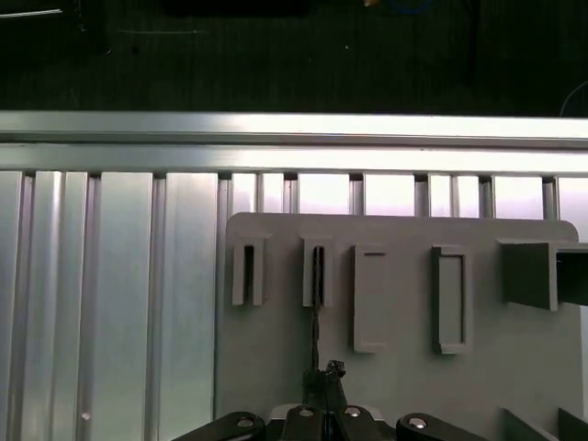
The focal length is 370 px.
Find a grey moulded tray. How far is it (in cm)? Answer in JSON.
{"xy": [450, 323], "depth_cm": 20.0}
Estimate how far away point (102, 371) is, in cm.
21.0
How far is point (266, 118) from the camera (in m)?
0.220
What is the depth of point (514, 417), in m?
0.197
